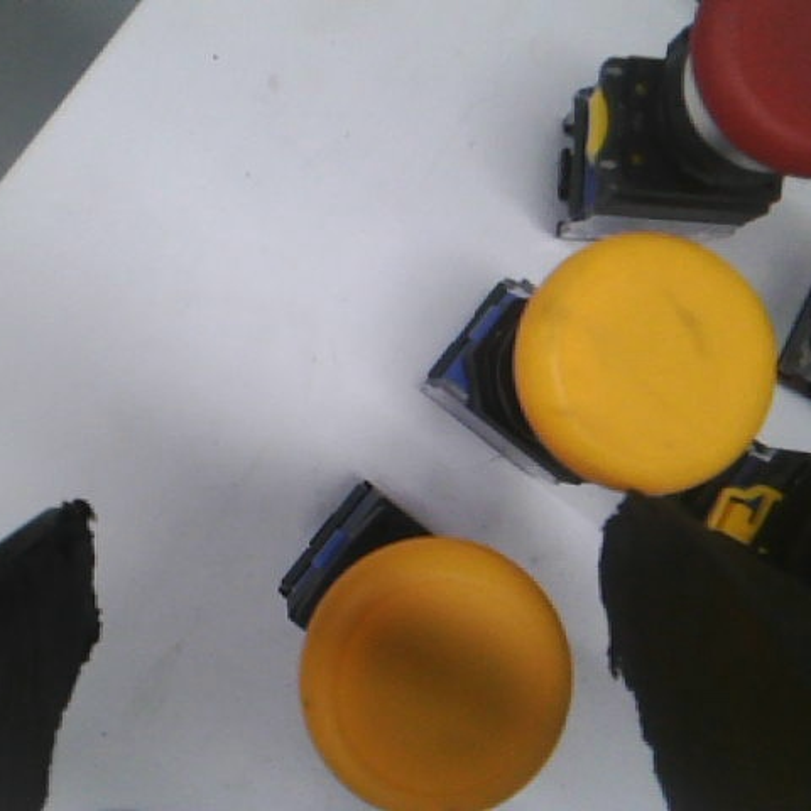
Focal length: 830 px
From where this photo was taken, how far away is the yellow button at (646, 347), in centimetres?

12 cm.

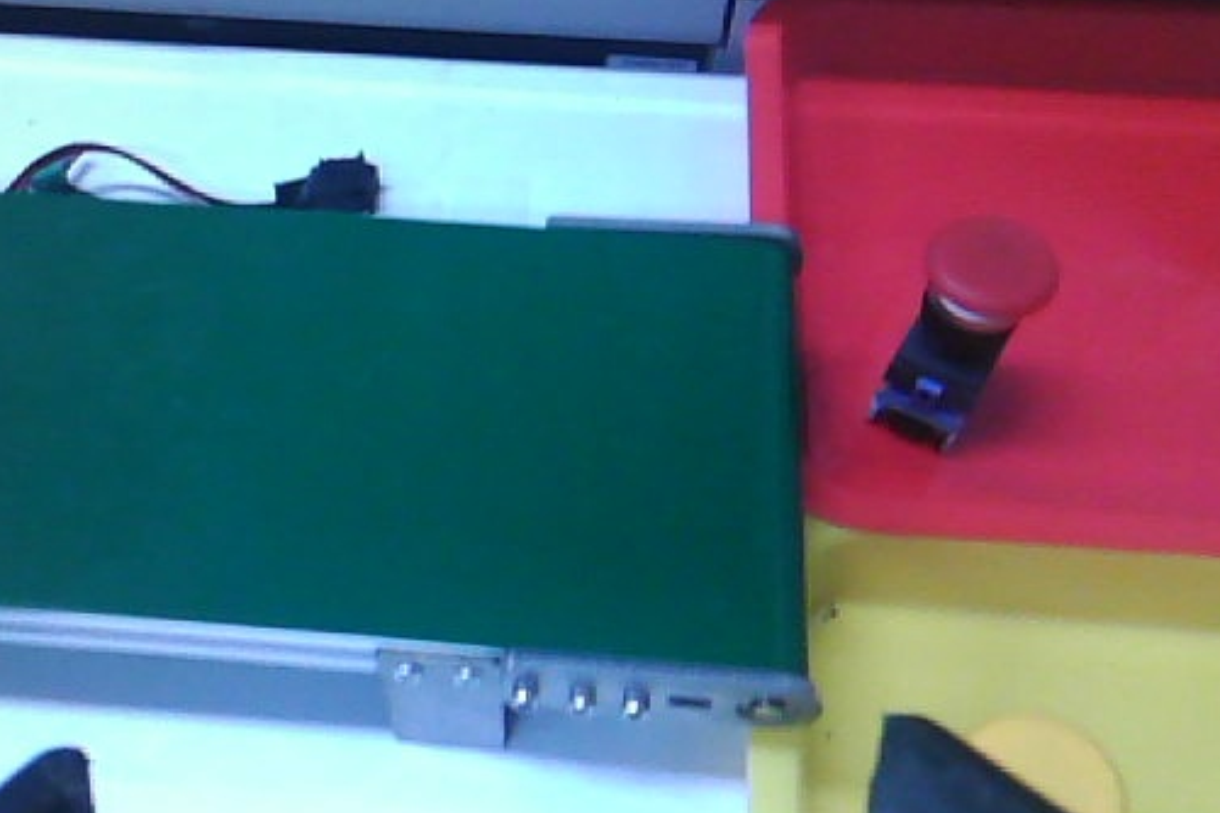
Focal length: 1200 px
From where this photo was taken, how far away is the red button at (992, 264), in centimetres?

36 cm.

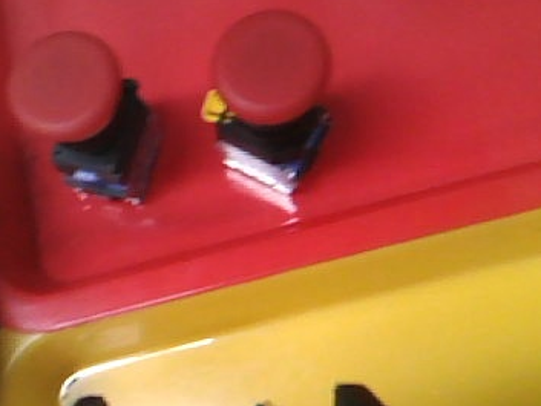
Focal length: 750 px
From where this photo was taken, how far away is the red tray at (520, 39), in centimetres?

32 cm.

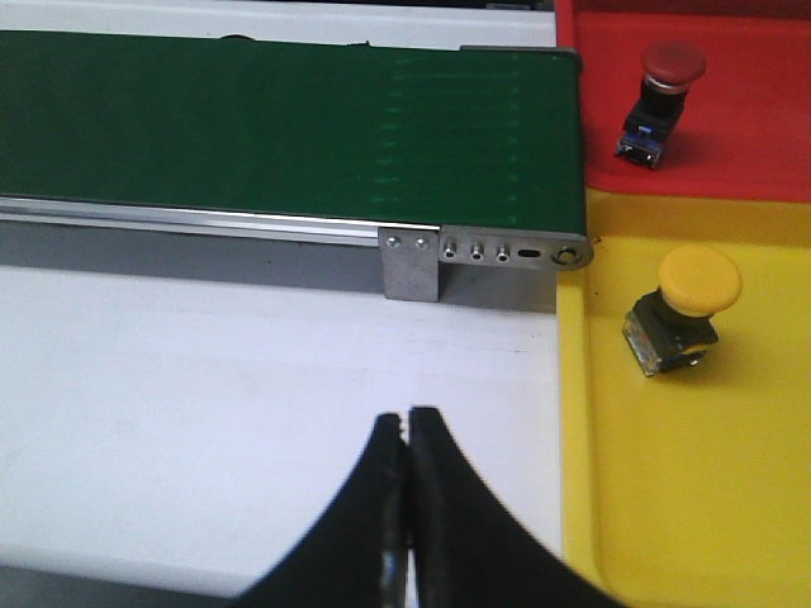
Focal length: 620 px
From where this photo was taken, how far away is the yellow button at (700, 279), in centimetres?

30 cm.

